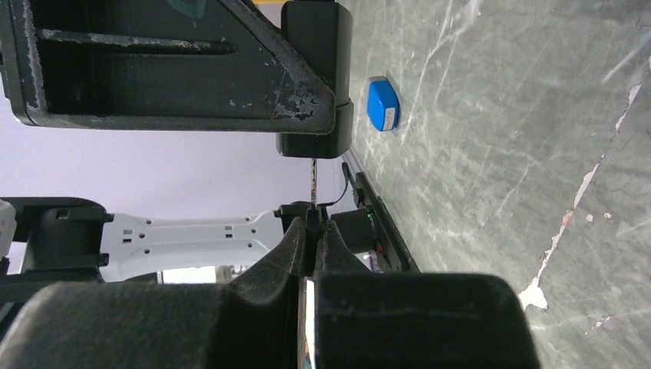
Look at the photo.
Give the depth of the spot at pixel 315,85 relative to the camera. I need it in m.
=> 0.098m.
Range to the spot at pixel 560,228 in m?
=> 0.166m.
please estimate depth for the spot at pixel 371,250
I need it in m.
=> 0.476m.
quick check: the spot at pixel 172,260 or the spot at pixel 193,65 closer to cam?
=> The spot at pixel 193,65.
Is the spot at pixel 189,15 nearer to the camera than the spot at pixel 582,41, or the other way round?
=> The spot at pixel 189,15.
